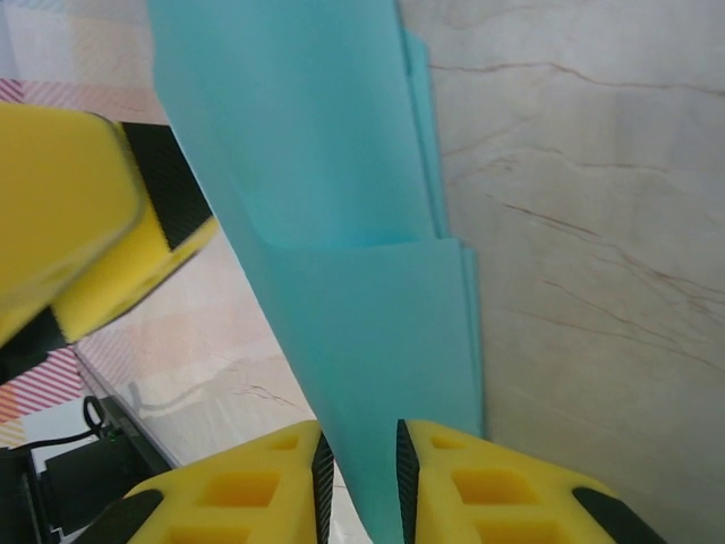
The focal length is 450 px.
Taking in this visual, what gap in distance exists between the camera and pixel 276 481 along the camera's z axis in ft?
0.217

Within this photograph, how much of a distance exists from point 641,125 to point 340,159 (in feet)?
0.191

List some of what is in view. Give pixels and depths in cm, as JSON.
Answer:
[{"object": "plain turquoise-cyan folded paper", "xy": [329, 170], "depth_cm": 10.2}]

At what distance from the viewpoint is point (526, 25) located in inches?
2.92

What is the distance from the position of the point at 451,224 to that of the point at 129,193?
61mm

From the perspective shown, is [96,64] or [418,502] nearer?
[418,502]

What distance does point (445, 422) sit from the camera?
0.322ft

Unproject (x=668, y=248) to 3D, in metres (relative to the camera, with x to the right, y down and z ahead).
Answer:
(0.046, -0.004, 0.065)

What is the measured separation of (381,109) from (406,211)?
0.074 feet

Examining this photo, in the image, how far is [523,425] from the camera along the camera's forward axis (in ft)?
0.294

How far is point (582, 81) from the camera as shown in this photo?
0.227ft

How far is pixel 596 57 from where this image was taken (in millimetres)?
67

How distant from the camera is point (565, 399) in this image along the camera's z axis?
3.22 inches

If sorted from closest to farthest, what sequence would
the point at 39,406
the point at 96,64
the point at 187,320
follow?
the point at 187,320 → the point at 96,64 → the point at 39,406

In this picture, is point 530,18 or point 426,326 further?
point 426,326

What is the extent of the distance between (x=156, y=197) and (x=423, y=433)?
7.3cm

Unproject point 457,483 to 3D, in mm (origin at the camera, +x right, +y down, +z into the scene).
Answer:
(15, 32, 68)

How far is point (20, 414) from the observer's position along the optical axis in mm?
586
